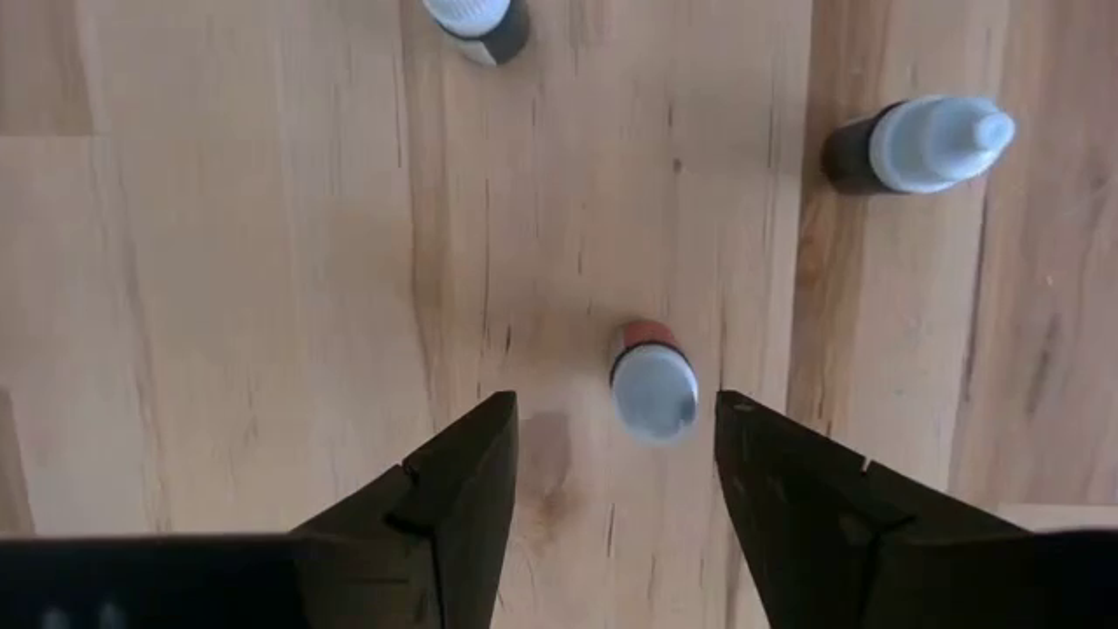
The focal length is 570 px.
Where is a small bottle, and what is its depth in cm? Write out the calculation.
Location: (905, 151)
Opposite edges: (918, 98), (918, 193)
Size in pixels = 193 - 98 = 95 px
True size ≈ 1.7 cm
Depth = focal length * true size / size in pixels = 570 * 1.7 / 95 = 10.2 cm
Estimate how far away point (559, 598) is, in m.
0.16
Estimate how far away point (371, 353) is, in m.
0.15
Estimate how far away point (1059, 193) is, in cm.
13.5
